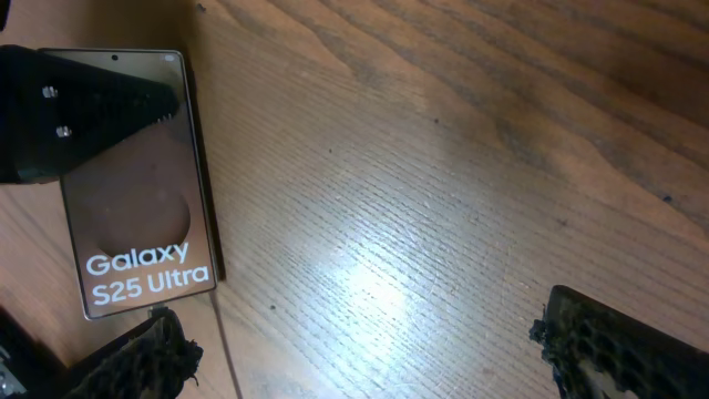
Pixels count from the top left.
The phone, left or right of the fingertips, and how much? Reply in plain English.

The side-to-side move that centers the gripper on the phone is 13.3 cm left.

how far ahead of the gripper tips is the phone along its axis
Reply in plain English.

In the gripper's forward direction, the gap from the tips to the phone measures 12.7 cm.

